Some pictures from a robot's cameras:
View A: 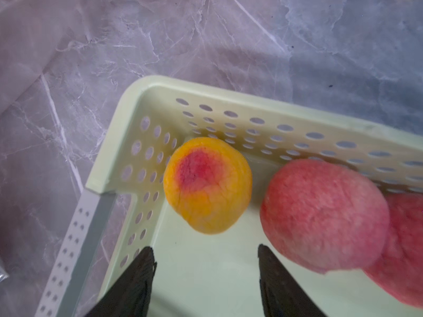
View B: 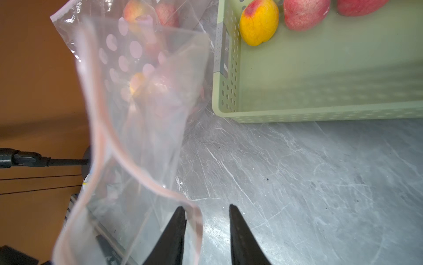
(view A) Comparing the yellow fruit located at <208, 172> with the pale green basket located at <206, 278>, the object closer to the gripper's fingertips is the yellow fruit.
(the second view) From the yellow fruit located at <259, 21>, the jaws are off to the left as seen in the photo.
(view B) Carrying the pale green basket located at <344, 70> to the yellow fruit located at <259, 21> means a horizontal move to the left in the frame.
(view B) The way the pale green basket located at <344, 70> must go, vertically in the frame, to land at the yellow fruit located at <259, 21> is up.
